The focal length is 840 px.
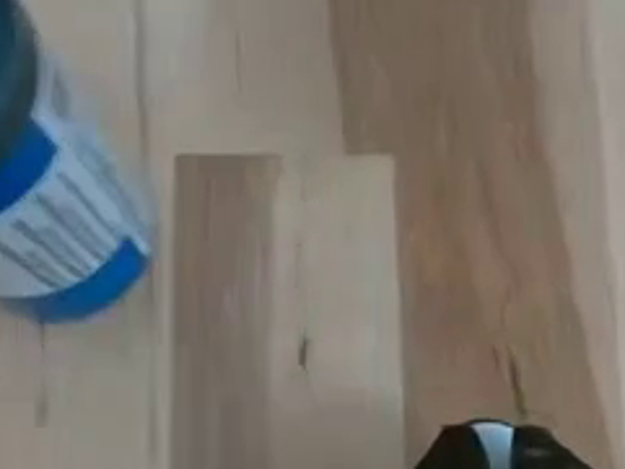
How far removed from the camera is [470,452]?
0.301ft

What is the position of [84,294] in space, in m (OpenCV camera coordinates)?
(-0.038, 0.011, 0.148)

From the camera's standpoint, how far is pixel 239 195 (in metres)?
0.168

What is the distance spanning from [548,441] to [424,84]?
0.096 meters

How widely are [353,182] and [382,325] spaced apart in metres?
0.029

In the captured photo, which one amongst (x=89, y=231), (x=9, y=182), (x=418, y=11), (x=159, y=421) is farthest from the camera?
(x=418, y=11)

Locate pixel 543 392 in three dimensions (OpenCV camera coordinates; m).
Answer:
(0.045, 0.031, 0.156)

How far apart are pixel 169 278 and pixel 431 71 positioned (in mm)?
67

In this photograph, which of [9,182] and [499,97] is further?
[499,97]

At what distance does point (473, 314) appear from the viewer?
6.33 inches

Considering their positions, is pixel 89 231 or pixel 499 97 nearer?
pixel 89 231

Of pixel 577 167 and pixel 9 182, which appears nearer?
pixel 9 182

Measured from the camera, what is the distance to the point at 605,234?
0.165 meters

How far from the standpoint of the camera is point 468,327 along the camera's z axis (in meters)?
0.160

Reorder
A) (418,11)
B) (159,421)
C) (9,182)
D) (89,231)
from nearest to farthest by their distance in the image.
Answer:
(9,182) → (89,231) → (159,421) → (418,11)

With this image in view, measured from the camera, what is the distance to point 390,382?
0.158 m

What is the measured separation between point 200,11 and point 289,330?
6.8 centimetres

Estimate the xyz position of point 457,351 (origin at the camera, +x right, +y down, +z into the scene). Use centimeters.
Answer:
(2.8, 2.3, 15.9)

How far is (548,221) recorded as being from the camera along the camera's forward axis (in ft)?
0.544

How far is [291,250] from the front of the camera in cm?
16.5

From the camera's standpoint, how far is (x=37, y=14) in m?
0.180

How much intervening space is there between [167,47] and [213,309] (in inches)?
2.15

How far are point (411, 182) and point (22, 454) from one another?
0.089 meters
